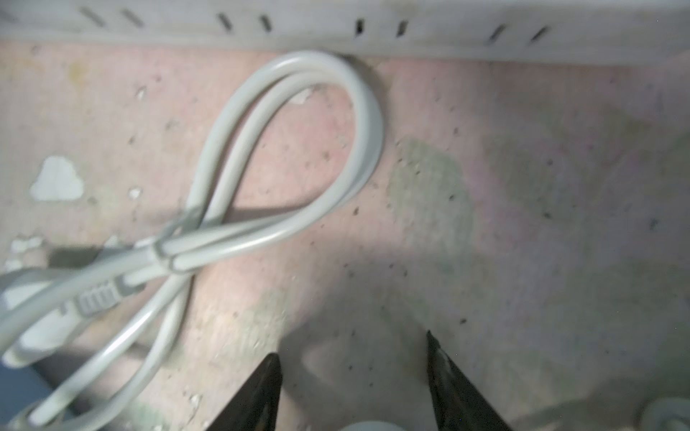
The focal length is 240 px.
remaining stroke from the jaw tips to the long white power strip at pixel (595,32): 1 in
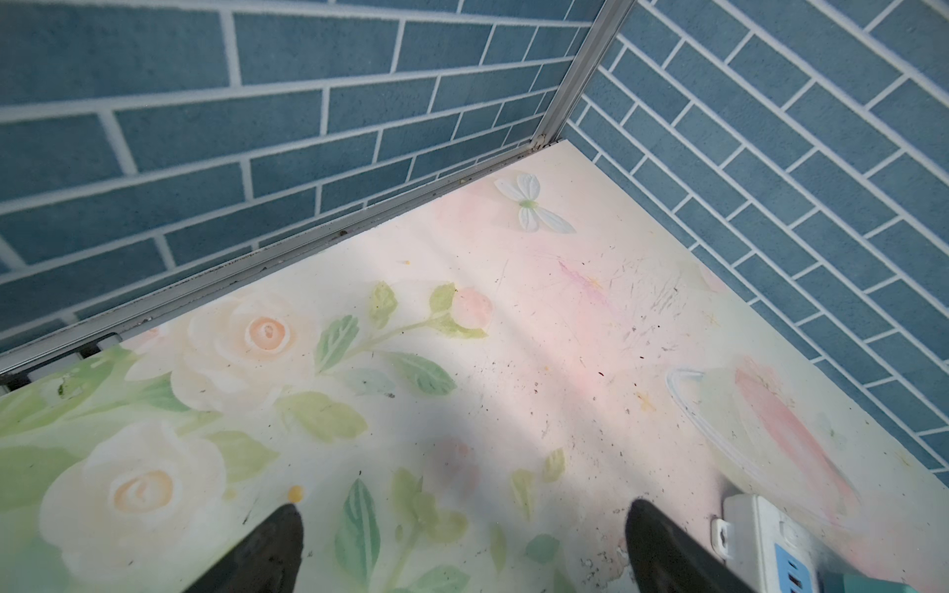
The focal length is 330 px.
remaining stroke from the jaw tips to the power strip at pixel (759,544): 4 in
